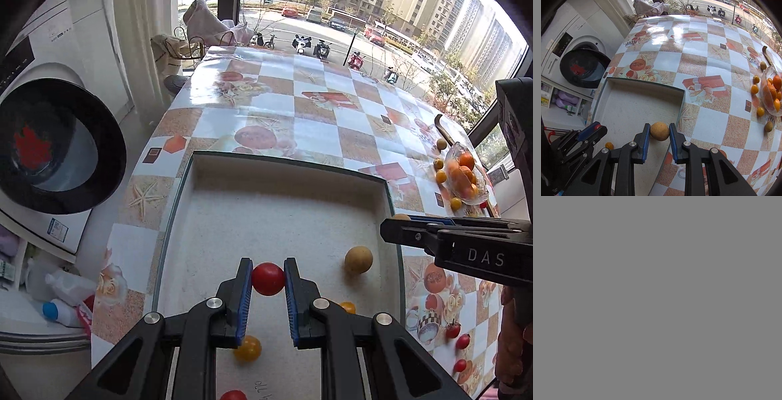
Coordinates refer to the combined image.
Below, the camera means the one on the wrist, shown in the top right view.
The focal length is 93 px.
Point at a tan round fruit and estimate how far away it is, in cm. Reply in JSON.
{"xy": [659, 131], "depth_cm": 10.8}
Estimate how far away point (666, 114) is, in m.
0.183
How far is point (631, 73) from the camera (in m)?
0.241
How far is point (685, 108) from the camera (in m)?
0.178
